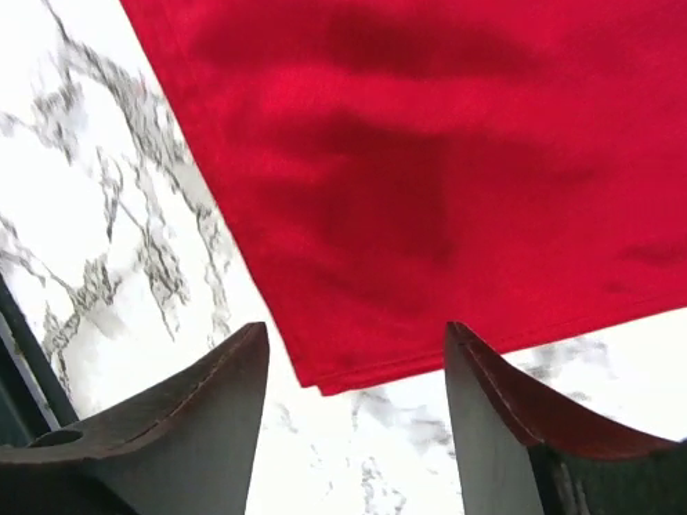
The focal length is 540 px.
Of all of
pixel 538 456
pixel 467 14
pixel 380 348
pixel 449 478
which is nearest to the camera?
pixel 538 456

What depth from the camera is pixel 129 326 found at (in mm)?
214

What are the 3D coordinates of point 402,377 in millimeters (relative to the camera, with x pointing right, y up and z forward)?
(23, -46, 207)

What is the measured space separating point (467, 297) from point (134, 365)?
0.133 meters

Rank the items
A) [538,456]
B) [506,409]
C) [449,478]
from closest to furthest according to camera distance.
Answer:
[538,456] → [506,409] → [449,478]

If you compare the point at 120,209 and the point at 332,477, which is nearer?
the point at 120,209

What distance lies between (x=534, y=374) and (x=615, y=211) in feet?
0.224

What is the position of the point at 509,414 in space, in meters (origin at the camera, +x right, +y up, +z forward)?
(0.026, -0.024, 0.082)

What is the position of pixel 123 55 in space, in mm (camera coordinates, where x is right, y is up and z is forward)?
(-70, 65, 178)

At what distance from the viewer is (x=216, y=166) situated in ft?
0.610

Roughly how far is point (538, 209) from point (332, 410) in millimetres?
111

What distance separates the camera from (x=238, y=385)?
0.116m

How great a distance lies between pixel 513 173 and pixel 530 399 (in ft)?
0.343

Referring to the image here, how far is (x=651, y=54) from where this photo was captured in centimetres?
15.9

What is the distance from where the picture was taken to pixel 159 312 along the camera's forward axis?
21.0 cm

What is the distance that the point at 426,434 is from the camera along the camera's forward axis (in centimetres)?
21.7

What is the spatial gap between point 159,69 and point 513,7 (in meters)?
0.112

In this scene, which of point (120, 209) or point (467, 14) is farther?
point (120, 209)

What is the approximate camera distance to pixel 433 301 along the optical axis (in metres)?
0.194

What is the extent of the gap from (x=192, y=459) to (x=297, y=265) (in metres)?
0.111

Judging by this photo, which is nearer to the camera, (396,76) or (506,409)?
(506,409)

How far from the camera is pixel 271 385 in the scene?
21.6 centimetres

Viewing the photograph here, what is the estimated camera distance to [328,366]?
208mm
